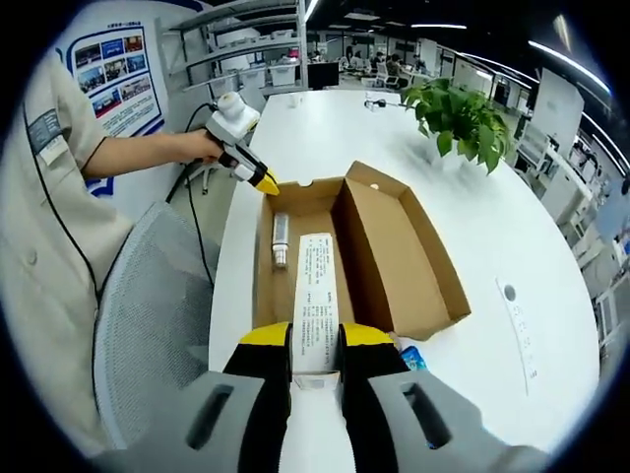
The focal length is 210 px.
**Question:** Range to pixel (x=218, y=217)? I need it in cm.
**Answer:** About 155.8 cm.

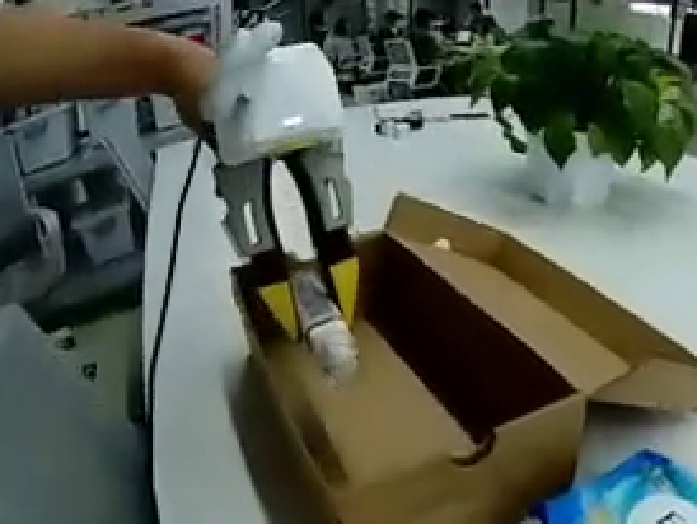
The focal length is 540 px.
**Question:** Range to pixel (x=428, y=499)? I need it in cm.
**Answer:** About 25.3 cm.

